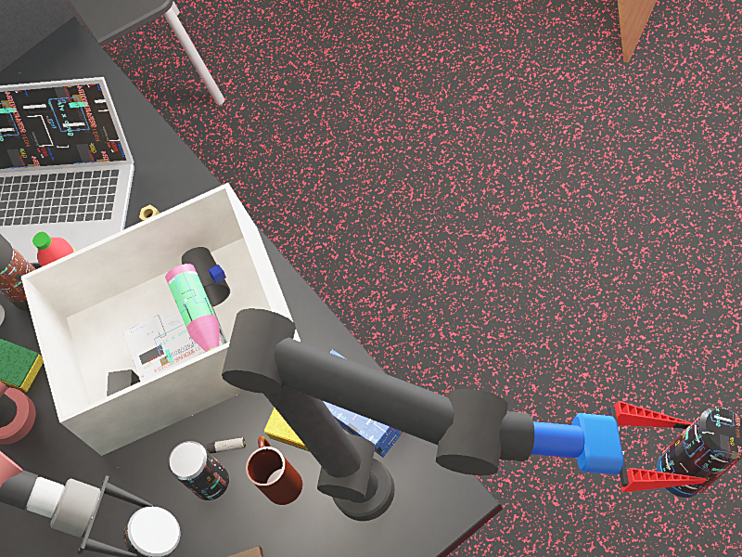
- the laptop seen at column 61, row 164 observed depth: 2.59 meters
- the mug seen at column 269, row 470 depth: 2.20 meters
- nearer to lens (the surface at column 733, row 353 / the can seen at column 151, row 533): The can seen at column 151, row 533
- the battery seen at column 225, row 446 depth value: 2.24 meters
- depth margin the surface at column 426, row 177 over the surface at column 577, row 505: 0.48 meters
